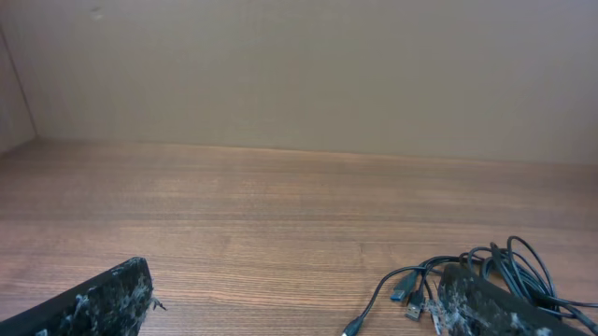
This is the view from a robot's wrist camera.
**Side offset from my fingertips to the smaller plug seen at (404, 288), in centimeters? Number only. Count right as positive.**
+10.9

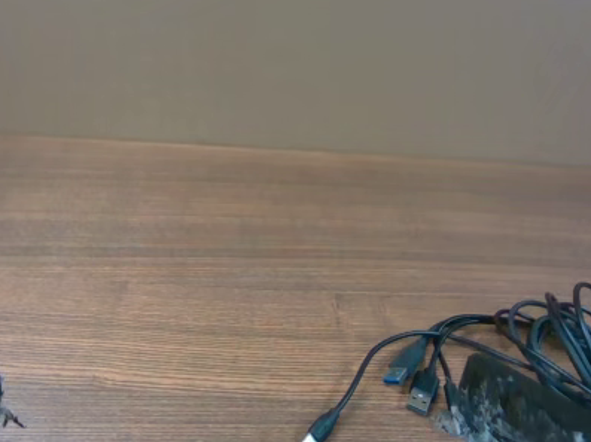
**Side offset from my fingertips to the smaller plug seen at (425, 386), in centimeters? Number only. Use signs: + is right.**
+11.9

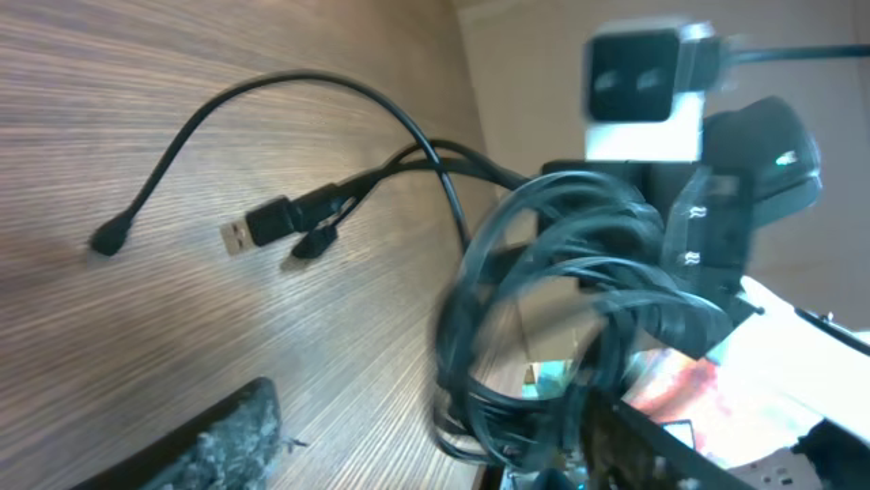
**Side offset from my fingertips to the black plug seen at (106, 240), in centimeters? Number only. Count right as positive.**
-13.8

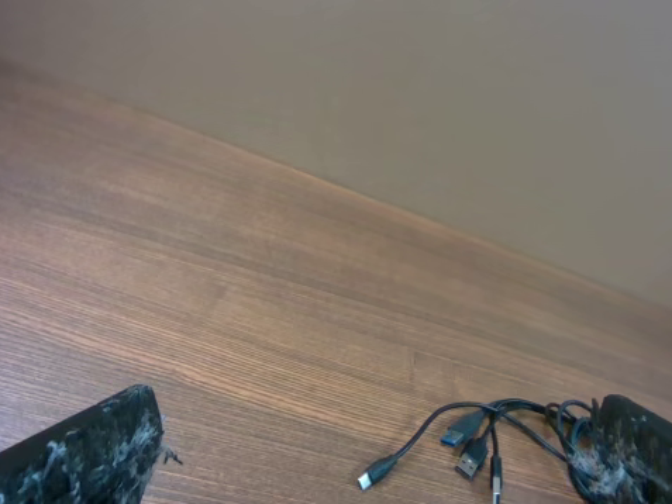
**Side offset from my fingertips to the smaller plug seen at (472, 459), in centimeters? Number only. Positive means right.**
+6.1

